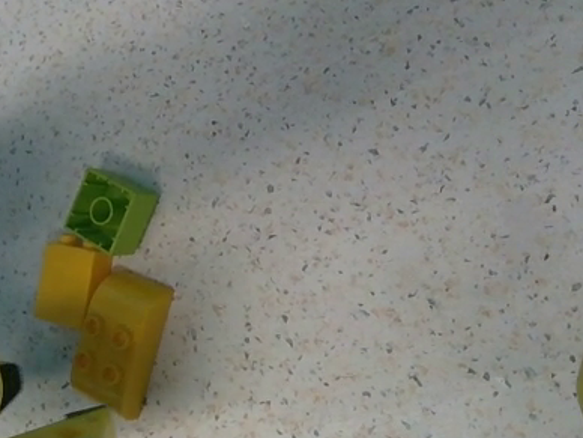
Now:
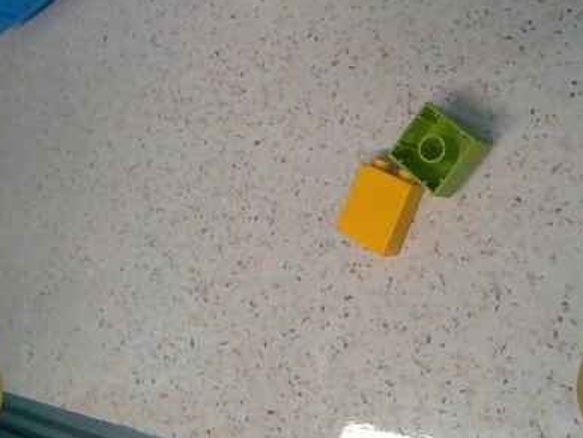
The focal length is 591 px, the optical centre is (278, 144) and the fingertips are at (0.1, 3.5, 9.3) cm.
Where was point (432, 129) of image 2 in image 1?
[98, 192]
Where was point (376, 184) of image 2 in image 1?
[62, 261]
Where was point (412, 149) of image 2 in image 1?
[86, 217]
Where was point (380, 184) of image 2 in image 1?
[66, 259]
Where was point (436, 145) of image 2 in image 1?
[104, 206]
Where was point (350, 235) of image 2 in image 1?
[52, 320]
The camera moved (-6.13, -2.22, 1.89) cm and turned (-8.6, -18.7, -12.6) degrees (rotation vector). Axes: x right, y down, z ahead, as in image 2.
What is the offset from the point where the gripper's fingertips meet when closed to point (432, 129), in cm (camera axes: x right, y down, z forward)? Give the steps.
In image 1: (98, 192)
Lens distortion: small
With the camera's turn undone = (98, 192) rotated by (8.6, 18.7, 12.6) degrees = (299, 85)
Shift in x = 299 − 432 = -133 px
Pixels from centre = 299 − 278 = 21 px
Depth = (focal length × move right − pixels from centre × move ahead) ÷ shift = (591 × (-6.13) − 21 × 1.89) ÷ (-133) = (-3622.83 − 39.69) ÷ (-133) = -3662.52 ÷ (-133) = 27.5 cm
Right of the camera = (x − centre x) × depth ÷ focal length = (432 − 278) × 27.5 ÷ 591 = 7.2 cm
Down from the camera = (y − centre y) × depth ÷ focal length = (129 − 144) × 27.5 ÷ 591 = -0.7 cm
From the fingertips = (right, down, depth) − fingertips = (7.2, -0.7, 27.5) − (0.1, 3.5, 9.3) = (7.1, -4.2, 18.2) cm
Would the fingertips close on that exact spot? no
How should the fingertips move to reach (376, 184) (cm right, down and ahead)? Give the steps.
In image 1: (62, 261)
Lens distortion: small
With the camera's turn undone = (62, 261) rotated by (8.6, 18.7, 12.6) degrees = (255, 141)
Shift in x = 255 − 376 = -121 px
Pixels from centre = 255 − 278 = -23 px
Depth = (focal length × move right − pixels from centre × move ahead) ÷ shift = (591 × (-6.13) − (-23) × 1.89) ÷ (-121) = (-3622.83 − (-43.47)) ÷ (-121) = -3579.36 ÷ (-121) = 29.6 cm
Right of the camera = (x − centre x) × depth ÷ focal length = (376 − 278) × 29.6 ÷ 591 = 4.9 cm
Down from the camera = (y − centre y) × depth ÷ focal length = (184 − 144) × 29.6 ÷ 591 = 2.0 cm
From the fingertips = (right, down, depth) − fingertips = (4.9, 2.0, 29.6) − (0.1, 3.5, 9.3) = (4.8, -1.5, 20.3) cm
Would the fingertips close on that exact spot? no
